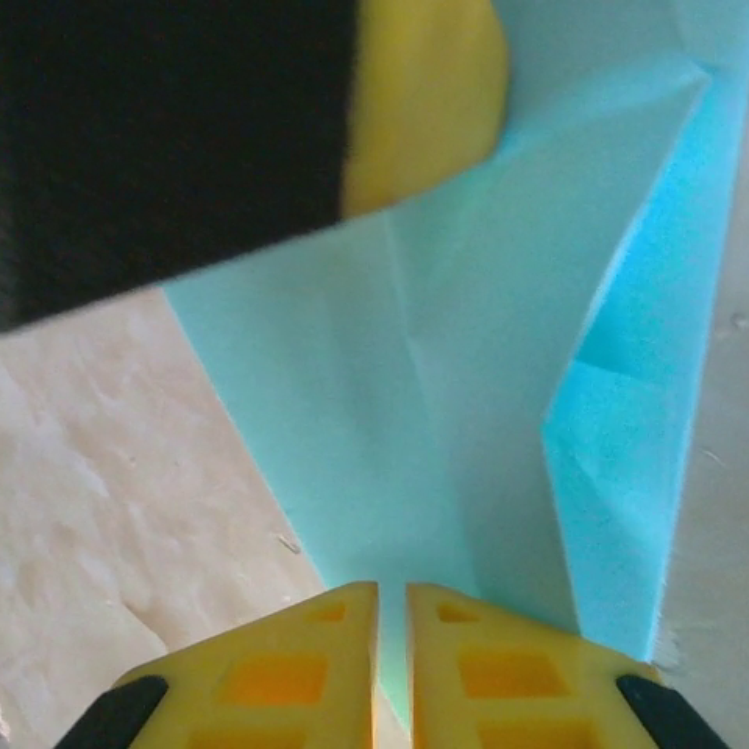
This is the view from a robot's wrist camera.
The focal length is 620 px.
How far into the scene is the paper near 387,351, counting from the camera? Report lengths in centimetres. 10.4 cm.
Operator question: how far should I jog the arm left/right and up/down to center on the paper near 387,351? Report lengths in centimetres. Left: 0.1 cm, then up: 3.2 cm.
